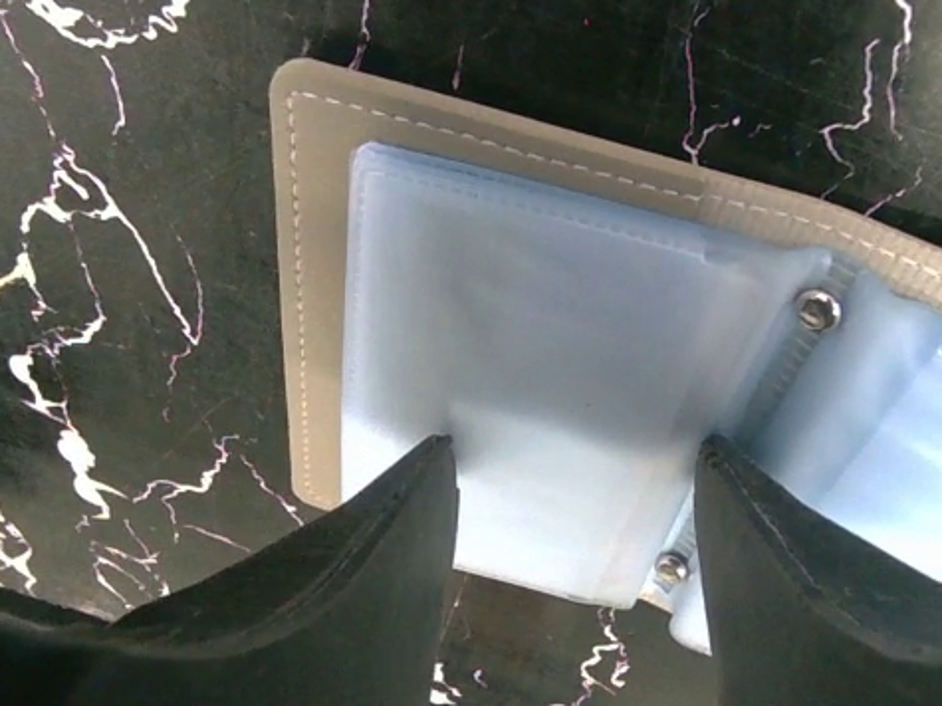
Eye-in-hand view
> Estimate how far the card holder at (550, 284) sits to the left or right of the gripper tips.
0.3 centimeters left.
